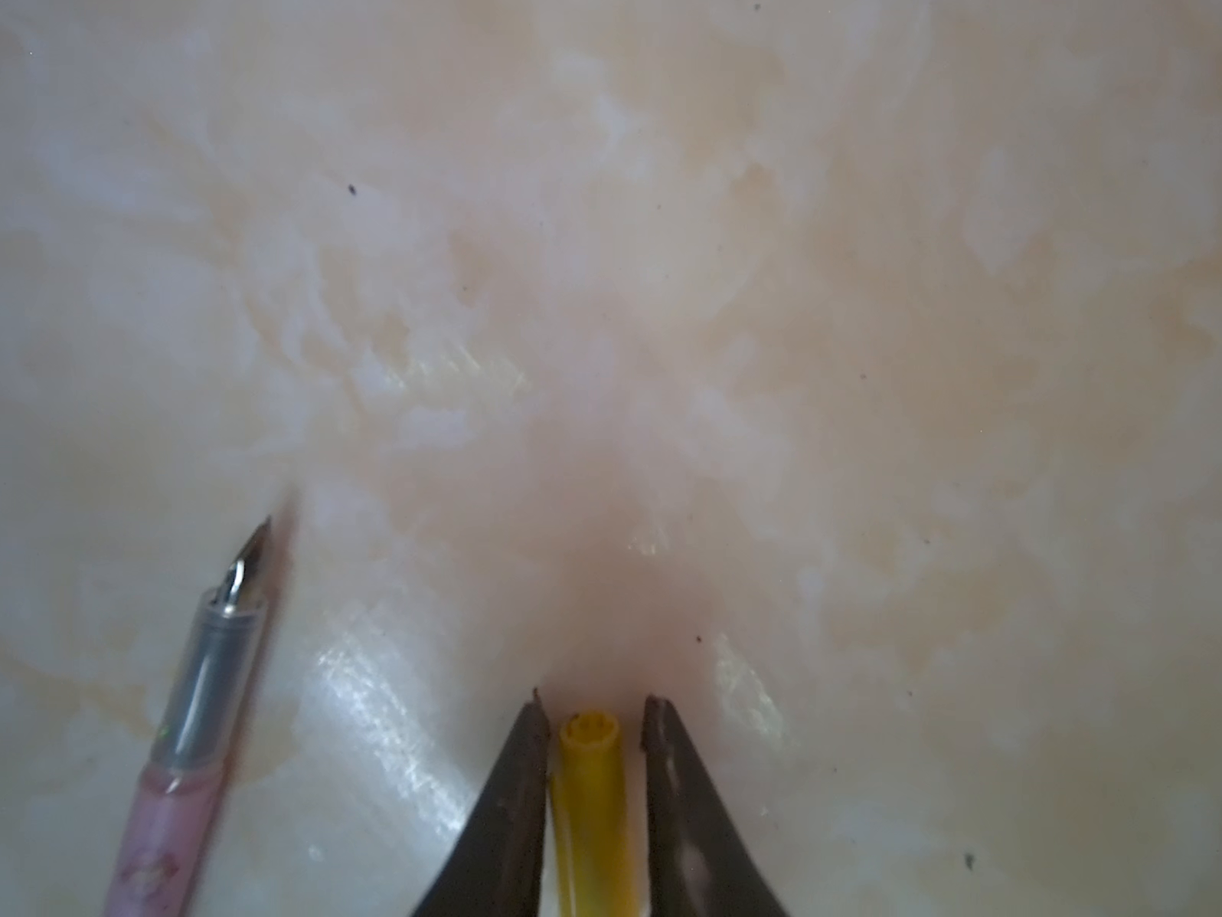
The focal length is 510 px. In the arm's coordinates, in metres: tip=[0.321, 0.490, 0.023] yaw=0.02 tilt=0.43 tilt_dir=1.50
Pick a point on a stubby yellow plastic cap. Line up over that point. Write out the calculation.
Stubby yellow plastic cap: pixel (589, 792)
Spot straight below the gripper: (589, 727)
Error right in the image ≈ 0.000 m
Error up in the image ≈ -0.009 m
Image right, in the arm's axes = (cos(yaw), sin(yaw)) = (cos(0.02), sin(0.02)) = (1.000, 0.020)
Image up, in the arm's axes = (-sin(yaw), cos(yaw)) = (-0.020, 1.000)
Move = error right * image right + error up * image up = 0.000 * (1.000, 0.020) + (-0.009) * (-0.020, 1.000) = (0.000, -0.009) m
New position = tip + move = (0.321, 0.490) + (0.000, -0.009) = (0.321, 0.481) m
Distance to move = sqrt(0.000^2 + (-0.009)^2) = 0.009 m
Lined up before moving (within 0.02 m)? 0.009 < 0.02, so yes
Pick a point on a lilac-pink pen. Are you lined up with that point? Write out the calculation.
Lilac-pink pen: pixel (187, 754)
Spot straight below the gripper: (589, 727)
Error right in the image ≈ -0.068 m
Error up in the image ≈ 0.000 m
Image right, in the arm's axes = (cos(yaw), sin(yaw)) = (cos(0.02), sin(0.02)) = (1.000, 0.020)
Image up, in the arm's axes = (-sin(yaw), cos(yaw)) = (-0.020, 1.000)
Move = error right * image right + error up * image up = -0.068 * (1.000, 0.020) + 0.000 * (-0.020, 1.000) = (-0.068, -0.001) m
New position = tip + move = (0.321, 0.490) + (-0.068, -0.001) = (0.253, 0.489) m
Distance to move = sqrt((-0.068)^2 + (-0.001)^2) = 0.068 m
Lined up (within 0.02 m)? 0.068 >= 0.02, so no
